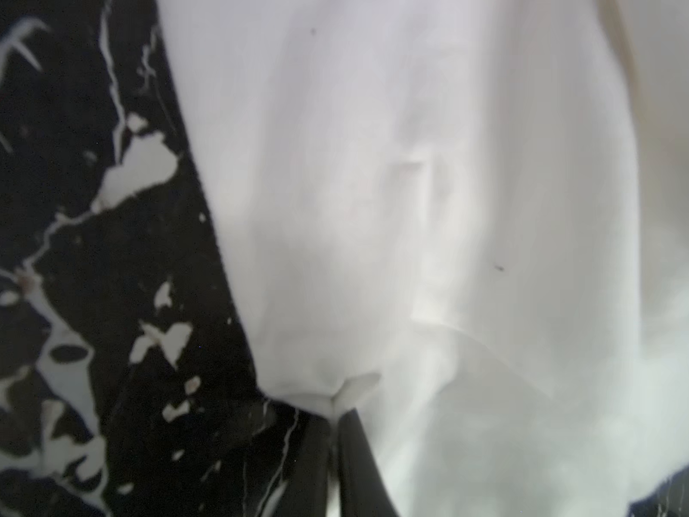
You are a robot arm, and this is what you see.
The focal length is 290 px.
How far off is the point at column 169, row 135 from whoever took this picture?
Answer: 7 cm
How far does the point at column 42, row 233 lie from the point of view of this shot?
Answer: 6 cm
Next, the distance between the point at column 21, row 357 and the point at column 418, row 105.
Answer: 12 cm
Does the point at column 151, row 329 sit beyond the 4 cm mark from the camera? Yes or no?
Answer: Yes
